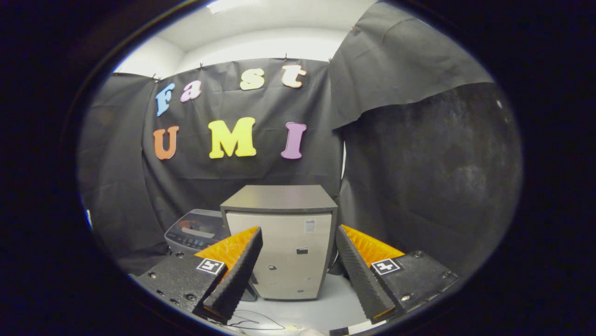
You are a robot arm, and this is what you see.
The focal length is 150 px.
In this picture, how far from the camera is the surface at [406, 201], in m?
About 0.504 meters.
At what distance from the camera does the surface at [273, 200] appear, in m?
About 0.528 meters.
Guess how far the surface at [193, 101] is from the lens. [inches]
About 35.7 inches.
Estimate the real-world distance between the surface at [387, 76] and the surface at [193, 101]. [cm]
About 136.6 centimeters.
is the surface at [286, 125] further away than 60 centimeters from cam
Yes.
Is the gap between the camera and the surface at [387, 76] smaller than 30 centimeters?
No.
